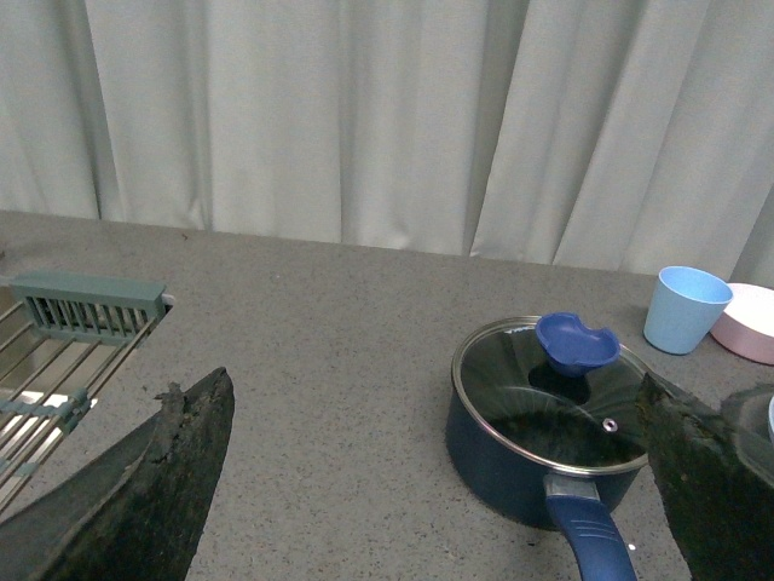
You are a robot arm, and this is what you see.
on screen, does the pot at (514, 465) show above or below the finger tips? Below.
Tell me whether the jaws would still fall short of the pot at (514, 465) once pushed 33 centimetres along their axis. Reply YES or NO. NO.
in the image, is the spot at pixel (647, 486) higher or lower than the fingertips Lower.
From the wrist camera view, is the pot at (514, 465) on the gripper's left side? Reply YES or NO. NO.
